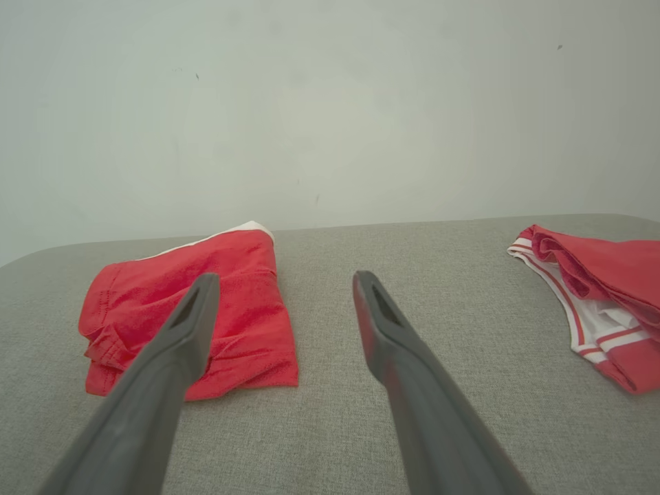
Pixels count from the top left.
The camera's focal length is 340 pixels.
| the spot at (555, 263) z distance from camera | 33.4 cm |
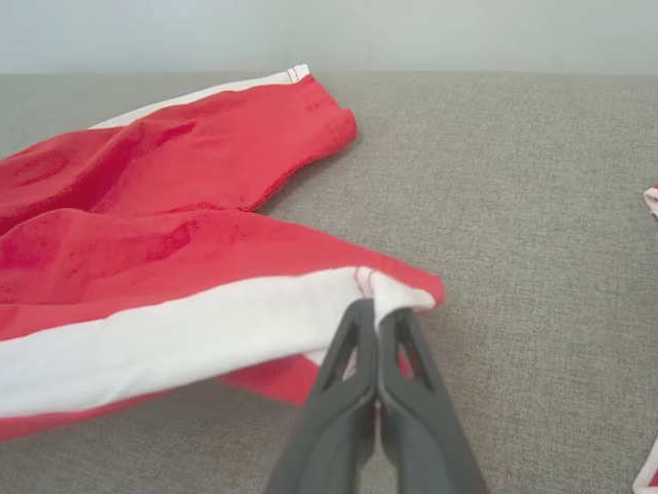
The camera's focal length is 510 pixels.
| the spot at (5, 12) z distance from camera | 74.3 cm |
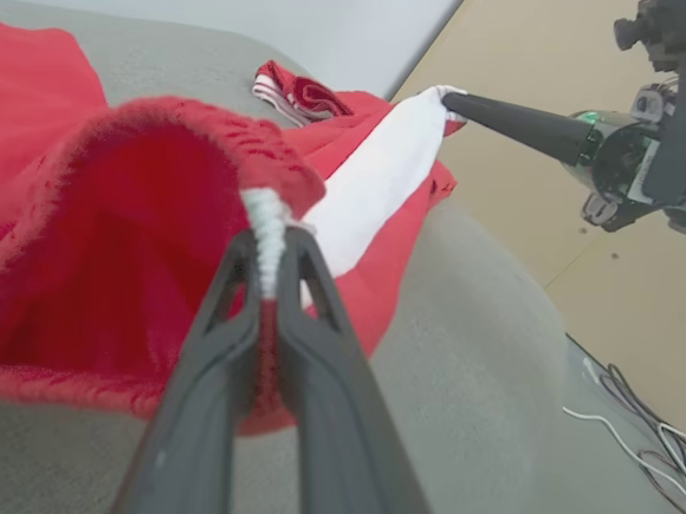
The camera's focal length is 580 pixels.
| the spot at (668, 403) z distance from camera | 137.4 cm |
